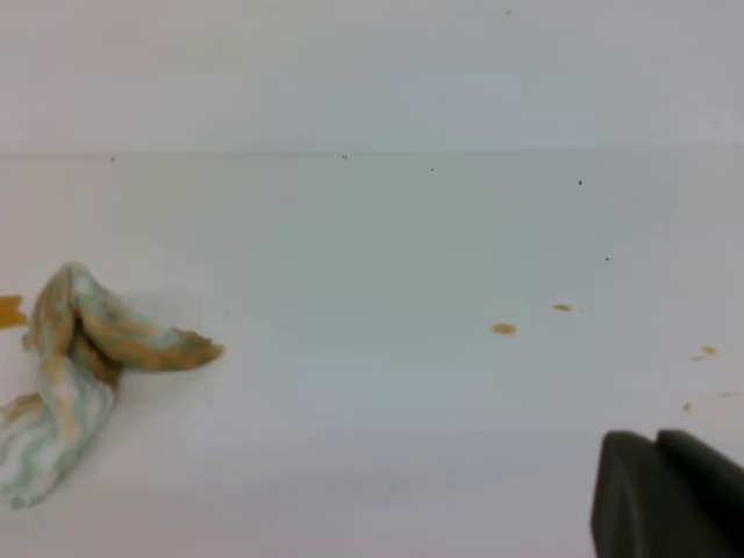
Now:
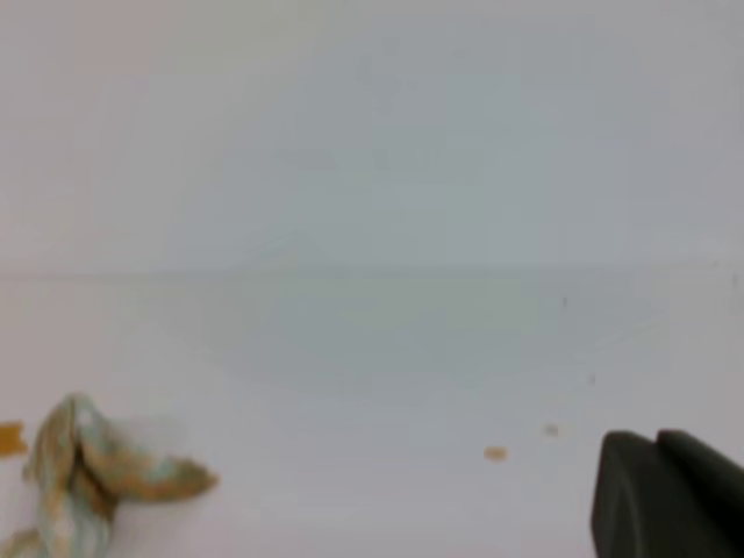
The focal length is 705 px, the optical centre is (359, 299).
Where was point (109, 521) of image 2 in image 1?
[113, 387]
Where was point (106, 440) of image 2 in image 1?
[105, 307]
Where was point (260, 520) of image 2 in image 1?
[265, 389]
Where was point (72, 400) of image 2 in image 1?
[69, 269]
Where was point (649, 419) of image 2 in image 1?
[661, 297]
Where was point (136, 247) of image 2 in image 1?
[132, 119]
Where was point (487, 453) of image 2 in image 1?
[494, 329]
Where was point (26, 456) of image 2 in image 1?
[25, 326]
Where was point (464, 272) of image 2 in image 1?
[476, 151]
